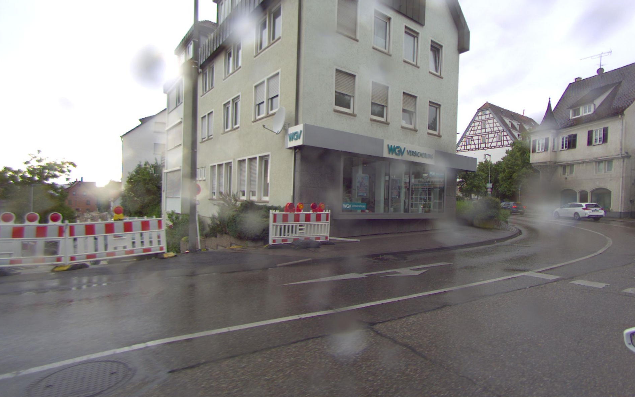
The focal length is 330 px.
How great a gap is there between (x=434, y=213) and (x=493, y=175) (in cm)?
4929

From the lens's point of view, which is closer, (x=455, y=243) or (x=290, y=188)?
(x=290, y=188)

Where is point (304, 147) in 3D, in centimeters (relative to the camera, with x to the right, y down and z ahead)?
(-46, -165, 1125)

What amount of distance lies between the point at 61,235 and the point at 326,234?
7.09 metres

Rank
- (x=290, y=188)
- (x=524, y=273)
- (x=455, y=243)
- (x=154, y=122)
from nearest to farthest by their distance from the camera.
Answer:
(x=524, y=273)
(x=290, y=188)
(x=455, y=243)
(x=154, y=122)

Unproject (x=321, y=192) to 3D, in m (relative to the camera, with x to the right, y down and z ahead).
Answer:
(0.15, -0.20, 11.13)

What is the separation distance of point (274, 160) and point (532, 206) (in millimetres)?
39137

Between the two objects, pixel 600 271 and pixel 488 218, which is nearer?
pixel 600 271

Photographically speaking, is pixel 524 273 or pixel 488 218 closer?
pixel 524 273

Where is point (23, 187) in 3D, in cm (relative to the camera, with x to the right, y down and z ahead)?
(-3636, -127, 4111)

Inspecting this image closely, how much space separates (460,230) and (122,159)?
41929 millimetres

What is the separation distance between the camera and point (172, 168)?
73.7ft

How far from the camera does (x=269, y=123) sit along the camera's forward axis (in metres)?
13.3

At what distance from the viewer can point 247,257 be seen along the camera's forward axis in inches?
391

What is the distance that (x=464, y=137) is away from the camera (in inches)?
2726

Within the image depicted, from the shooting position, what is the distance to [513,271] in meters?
7.32

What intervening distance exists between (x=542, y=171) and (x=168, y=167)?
39709 mm

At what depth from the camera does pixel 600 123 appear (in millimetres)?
31726

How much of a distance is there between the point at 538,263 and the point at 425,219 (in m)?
7.46

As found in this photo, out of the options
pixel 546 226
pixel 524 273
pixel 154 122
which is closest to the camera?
pixel 524 273

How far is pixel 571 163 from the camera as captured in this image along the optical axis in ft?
115

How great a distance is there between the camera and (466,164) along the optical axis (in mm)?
16523

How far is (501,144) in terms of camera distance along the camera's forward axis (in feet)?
207
